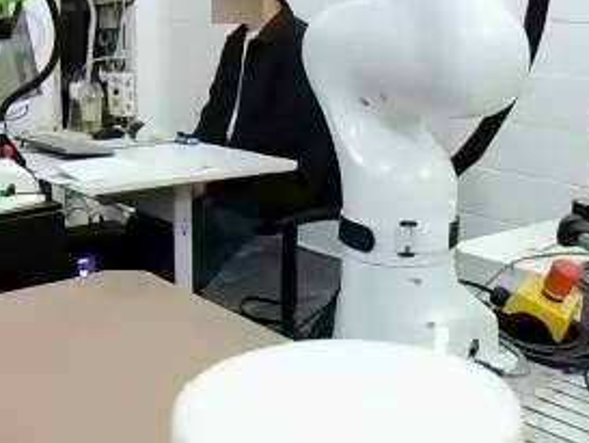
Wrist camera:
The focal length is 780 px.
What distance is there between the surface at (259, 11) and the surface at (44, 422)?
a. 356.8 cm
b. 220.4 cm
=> b.
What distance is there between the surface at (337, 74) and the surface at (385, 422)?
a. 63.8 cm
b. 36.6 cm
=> a.
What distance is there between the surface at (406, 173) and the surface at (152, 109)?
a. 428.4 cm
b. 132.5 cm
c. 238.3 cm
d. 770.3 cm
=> a.
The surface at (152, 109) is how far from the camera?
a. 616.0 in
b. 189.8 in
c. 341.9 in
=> b.
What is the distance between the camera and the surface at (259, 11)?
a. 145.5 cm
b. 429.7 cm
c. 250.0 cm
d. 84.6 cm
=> c.
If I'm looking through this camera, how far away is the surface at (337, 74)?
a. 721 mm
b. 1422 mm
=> a.
